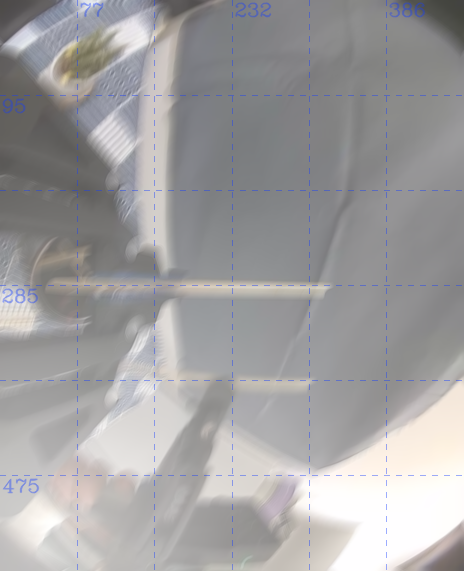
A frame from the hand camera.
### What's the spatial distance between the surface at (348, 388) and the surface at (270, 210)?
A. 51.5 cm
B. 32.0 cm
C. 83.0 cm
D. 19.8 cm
B

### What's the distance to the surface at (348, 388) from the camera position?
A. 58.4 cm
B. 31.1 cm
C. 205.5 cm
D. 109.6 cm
B

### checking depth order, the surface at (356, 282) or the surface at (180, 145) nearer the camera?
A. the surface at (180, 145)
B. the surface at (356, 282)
B

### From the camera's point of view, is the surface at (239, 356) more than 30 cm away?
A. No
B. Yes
B

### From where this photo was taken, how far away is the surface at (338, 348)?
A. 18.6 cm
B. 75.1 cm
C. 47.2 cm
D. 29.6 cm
D

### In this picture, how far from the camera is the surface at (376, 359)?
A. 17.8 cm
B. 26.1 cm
B

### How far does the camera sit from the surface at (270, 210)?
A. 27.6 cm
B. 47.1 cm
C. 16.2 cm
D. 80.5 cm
A

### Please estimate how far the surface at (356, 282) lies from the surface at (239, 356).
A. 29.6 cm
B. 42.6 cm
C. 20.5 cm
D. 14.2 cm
A

